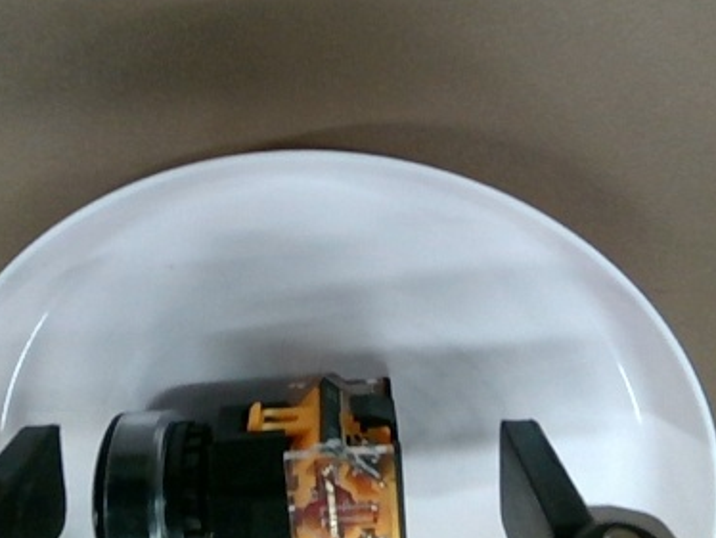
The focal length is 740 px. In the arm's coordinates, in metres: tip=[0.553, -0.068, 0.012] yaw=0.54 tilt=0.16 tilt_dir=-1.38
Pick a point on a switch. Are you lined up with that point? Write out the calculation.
Switch: at (259, 498)
Going straight down, the gripper lands at: (281, 432)
Offset right in the picture ≈ -0.004 m
Offset up in the picture ≈ -0.011 m
Picture right, in the arm's axes = (cos(yaw), sin(yaw)) = (cos(0.54), sin(0.54)) = (0.858, 0.514)
Picture up, in the arm's axes = (-sin(yaw), cos(yaw)) = (-0.514, 0.858)
Move = offset right · picture right + offset up · picture up = -0.004 · (0.858, 0.514) + (-0.011) · (-0.514, 0.858) = (0.002, -0.011) m
Goal = tip + move = (0.553, -0.068) + (0.002, -0.011) = (0.555, -0.079) m
Length of the move = √(0.002² + (-0.011)²) = 0.011 m
Lined up (within 0.02 m)? 0.011 < 0.02, so yes
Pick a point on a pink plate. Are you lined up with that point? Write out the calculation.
Pink plate: at (288, 257)
Going straight down, the gripper lands at: (281, 432)
Offset right in the picture ≈ 0.000 m
Offset up in the picture ≈ 0.034 m
Picture right, in the arm's axes = (cos(yaw), sin(yaw)) = (cos(0.54), sin(0.54)) = (0.858, 0.514)
Picture up, in the arm's axes = (-sin(yaw), cos(yaw)) = (-0.514, 0.858)
Move = offset right · picture right + offset up · picture up = 0.000 · (0.858, 0.514) + 0.034 · (-0.514, 0.858) = (-0.017, 0.029) m
Goal = tip + move = (0.553, -0.068) + (-0.017, 0.029) = (0.536, -0.039) m
Length of the move = √((-0.017)² + 0.029²) = 0.034 m
Lined up (within 0.02 m)? 0.034 ≥ 0.02, so no
